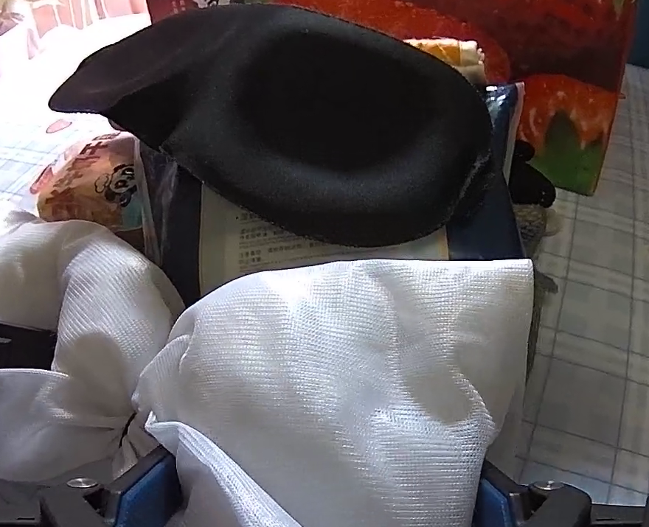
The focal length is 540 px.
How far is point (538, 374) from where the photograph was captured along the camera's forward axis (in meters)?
0.212

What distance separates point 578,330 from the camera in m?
0.226

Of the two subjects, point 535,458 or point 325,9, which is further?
point 325,9

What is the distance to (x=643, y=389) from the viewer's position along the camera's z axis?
0.199 meters

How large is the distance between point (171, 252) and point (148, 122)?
52 millimetres

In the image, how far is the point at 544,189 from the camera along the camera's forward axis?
240mm

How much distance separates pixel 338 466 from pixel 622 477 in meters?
0.129

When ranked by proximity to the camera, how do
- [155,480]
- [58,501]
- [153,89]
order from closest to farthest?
[58,501] < [155,480] < [153,89]

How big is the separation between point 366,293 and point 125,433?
9.2 centimetres

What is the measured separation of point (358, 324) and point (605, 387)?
0.446 ft

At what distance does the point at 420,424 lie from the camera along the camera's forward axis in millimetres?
115

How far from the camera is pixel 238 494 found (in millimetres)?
102

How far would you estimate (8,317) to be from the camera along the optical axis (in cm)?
18.2

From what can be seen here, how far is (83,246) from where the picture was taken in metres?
0.188

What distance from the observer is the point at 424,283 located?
131 millimetres

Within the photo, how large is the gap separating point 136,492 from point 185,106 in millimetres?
149

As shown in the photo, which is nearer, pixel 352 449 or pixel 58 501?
pixel 58 501

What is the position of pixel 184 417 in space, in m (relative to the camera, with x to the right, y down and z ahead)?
(-0.034, 0.036, 0.125)

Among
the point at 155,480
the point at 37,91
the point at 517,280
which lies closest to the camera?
the point at 155,480

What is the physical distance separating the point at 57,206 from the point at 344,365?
0.205m

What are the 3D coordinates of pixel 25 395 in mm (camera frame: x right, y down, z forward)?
(-98, 41, 158)

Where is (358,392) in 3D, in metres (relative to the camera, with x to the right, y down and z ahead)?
(0.008, 0.028, 0.119)
